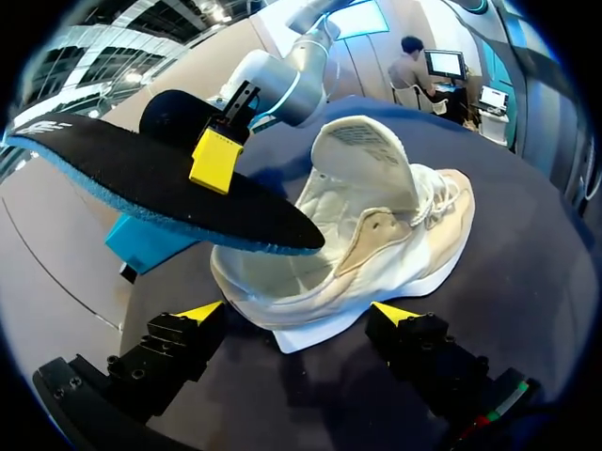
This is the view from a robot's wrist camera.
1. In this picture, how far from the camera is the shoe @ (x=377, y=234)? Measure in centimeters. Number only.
11
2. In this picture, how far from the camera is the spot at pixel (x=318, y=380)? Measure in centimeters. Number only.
15
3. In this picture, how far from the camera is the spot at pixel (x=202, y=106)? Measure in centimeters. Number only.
14
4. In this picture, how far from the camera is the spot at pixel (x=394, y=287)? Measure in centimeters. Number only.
14
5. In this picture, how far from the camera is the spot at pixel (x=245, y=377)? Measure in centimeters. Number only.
17
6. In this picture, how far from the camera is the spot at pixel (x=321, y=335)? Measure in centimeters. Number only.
17
